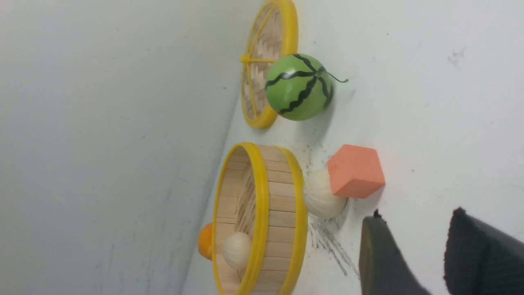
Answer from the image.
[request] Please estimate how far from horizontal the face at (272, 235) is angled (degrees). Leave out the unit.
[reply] 88
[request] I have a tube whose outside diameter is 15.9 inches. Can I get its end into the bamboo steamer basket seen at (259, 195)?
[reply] nope
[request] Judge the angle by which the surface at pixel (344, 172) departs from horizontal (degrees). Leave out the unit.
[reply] 2
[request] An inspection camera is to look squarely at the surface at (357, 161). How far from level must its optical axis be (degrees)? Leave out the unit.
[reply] 0
